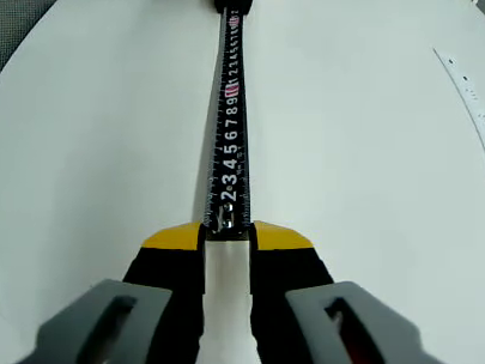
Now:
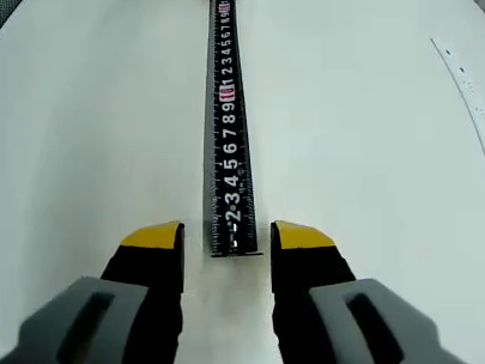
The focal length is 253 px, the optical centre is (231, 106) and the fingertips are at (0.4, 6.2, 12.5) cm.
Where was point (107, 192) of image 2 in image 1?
[124, 194]
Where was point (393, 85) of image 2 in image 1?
[393, 93]
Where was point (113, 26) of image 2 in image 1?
[131, 39]
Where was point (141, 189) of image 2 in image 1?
[155, 192]
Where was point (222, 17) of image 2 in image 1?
[231, 29]
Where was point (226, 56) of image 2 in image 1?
[233, 60]
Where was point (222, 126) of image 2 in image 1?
[225, 117]
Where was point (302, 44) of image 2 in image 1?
[305, 57]
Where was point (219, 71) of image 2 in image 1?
[226, 73]
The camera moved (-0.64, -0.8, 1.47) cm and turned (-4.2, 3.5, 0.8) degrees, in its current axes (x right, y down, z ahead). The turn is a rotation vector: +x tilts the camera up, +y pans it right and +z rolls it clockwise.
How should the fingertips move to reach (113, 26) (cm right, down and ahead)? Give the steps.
Same point in image 1: (131, 39)
Lens distortion: too large to triangulate
Depth ≈ 21.0 cm
Right of the camera ≈ -11.1 cm
Down from the camera ≈ -7.4 cm
Offset = (right, down, depth) - fingertips = (-11.1, -7.4, 21.0) - (0.4, 6.2, 12.5) = (-11.5, -13.6, 8.5) cm
Would closing now pinch that exact spot? no
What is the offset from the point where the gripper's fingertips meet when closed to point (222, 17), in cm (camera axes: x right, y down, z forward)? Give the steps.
Same point in image 1: (231, 29)
Lens distortion: small
With the camera's turn undone = (231, 29) rotated by (4.2, -3.5, -0.8) degrees = (214, 8)
Shift in y = 8 - 17 = -9 px, too small to triangulate
Depth ≈ 21.5 cm
Right of the camera ≈ -0.8 cm
Down from the camera ≈ -7.9 cm
Offset = (right, down, depth) - fingertips = (-0.8, -7.9, 21.5) - (0.4, 6.2, 12.5) = (-1.2, -14.1, 9.0) cm
Would closing now pinch that exact spot? no
